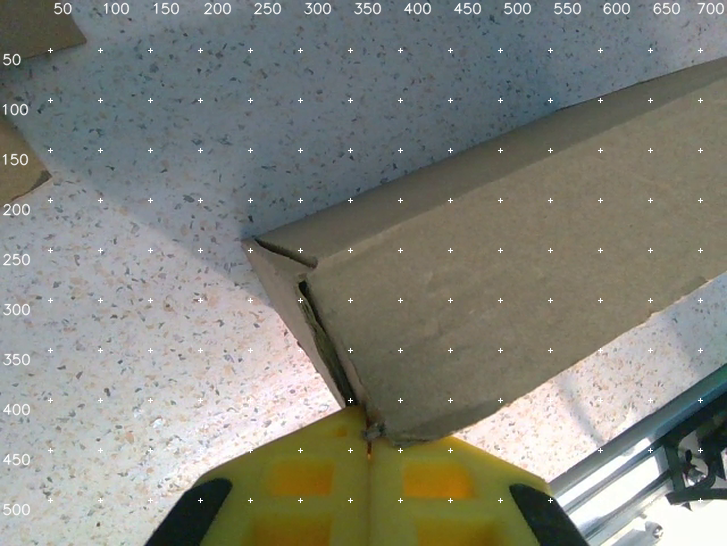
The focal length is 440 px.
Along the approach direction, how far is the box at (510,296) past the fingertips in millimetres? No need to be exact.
7 millimeters
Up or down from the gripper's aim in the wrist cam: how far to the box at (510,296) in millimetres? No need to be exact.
30 millimeters up
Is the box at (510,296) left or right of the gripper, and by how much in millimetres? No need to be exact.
27 millimeters to the right
